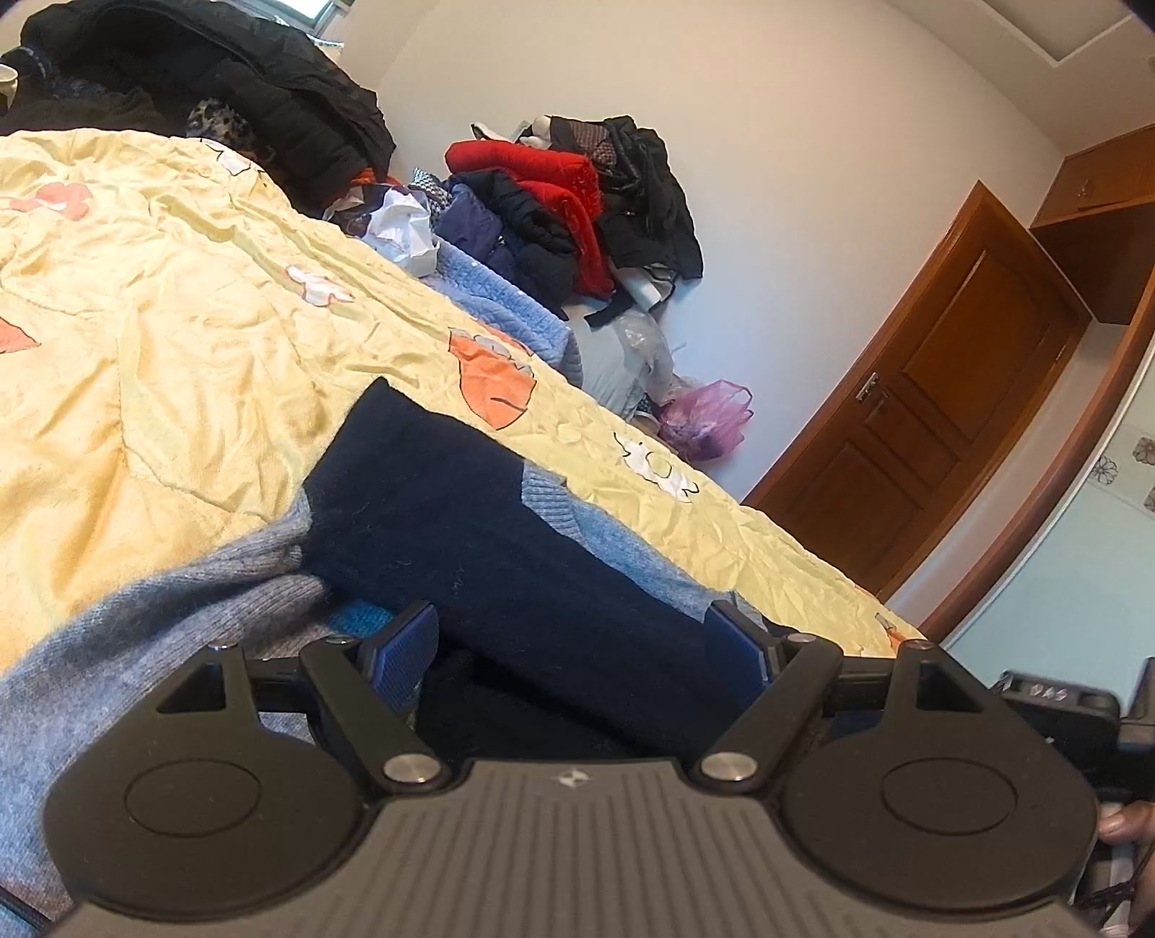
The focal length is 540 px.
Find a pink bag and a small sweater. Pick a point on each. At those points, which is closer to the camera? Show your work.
Pink bag: pixel (704, 419), depth ≈ 191.9 cm
Small sweater: pixel (463, 520), depth ≈ 23.3 cm
Compare the depths: 23.3 < 191.9
Answer: small sweater
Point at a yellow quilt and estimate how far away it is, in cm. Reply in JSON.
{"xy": [181, 347], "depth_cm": 20.9}
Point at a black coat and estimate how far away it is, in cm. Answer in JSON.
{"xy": [239, 94], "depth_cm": 44.6}
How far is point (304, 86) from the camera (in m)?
0.503
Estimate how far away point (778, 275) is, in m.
2.003
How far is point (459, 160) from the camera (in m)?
1.546
